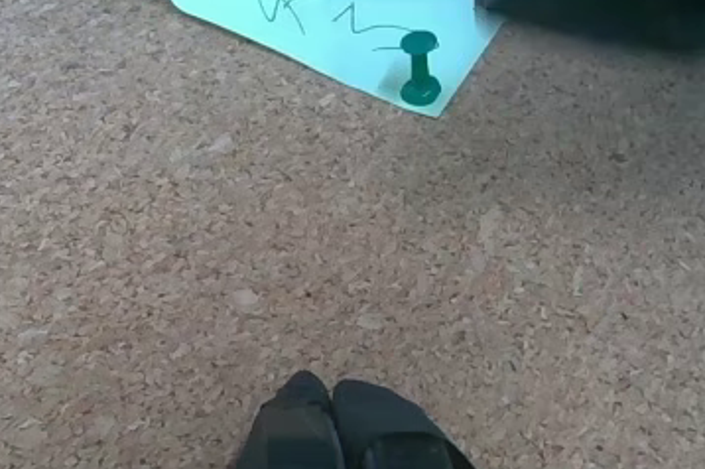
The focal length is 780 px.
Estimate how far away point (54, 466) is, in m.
0.099
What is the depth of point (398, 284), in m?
0.123
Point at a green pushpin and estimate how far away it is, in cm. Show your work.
Location: (424, 67)
Edges: (419, 30), (422, 105)
Size in the image = sqrt((422 - 419)**2 + (105 - 30)**2) = 75 px
Actual size ~ 1.4 cm
Distance from the camera = focal length * actual size / size in the image = 780 * 1.4 / 75 = 14.6 cm
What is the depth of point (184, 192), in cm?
13.0
